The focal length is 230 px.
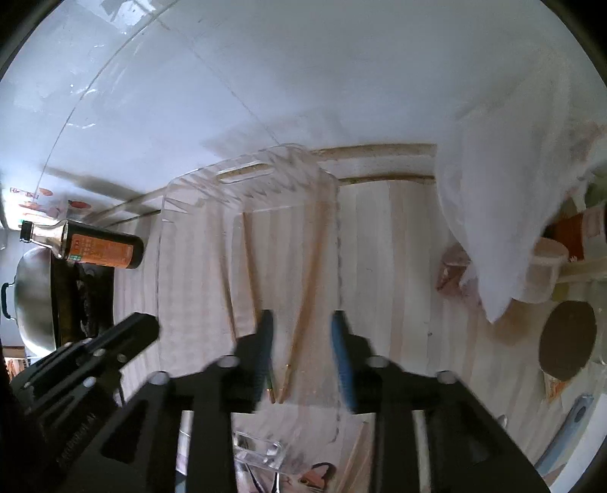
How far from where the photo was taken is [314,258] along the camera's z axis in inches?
9.89

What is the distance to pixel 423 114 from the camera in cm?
14.3

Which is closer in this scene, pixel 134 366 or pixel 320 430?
pixel 320 430

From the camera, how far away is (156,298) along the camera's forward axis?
0.334 m

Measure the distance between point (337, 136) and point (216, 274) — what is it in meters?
0.222

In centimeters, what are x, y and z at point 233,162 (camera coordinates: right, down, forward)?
(-7.0, -9.6, 21.8)

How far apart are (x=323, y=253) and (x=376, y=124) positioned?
142 mm

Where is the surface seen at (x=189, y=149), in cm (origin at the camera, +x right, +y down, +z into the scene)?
(-11.5, -10.8, 19.9)

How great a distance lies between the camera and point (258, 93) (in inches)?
5.36

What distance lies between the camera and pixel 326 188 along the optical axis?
0.838ft

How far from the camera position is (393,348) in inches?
8.57

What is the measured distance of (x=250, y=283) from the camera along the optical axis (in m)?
0.274

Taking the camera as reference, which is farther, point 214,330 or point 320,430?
point 214,330

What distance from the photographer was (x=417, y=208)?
22.2cm

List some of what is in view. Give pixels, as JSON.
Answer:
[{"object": "metal wok", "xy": [30, 296]}]

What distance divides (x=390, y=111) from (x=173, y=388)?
0.212 m

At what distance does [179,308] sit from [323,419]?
25.3cm

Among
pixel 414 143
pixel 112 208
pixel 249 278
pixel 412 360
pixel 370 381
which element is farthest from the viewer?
pixel 112 208
